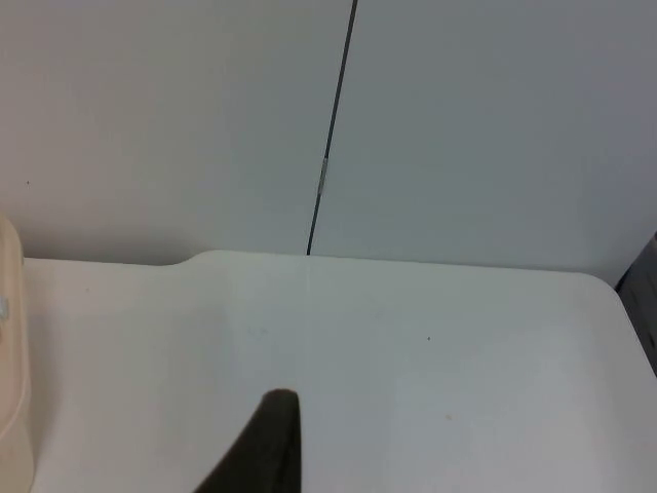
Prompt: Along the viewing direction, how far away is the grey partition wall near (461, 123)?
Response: Around 613 mm

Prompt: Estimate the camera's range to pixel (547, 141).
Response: Around 636 mm

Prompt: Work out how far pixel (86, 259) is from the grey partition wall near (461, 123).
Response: Around 441 mm

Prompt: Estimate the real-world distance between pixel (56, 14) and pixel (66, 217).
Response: Around 232 mm

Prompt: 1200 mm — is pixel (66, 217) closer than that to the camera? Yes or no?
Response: Yes

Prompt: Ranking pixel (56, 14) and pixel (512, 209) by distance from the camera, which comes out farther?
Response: Pixel (512, 209)

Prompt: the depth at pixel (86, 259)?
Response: Around 723 mm

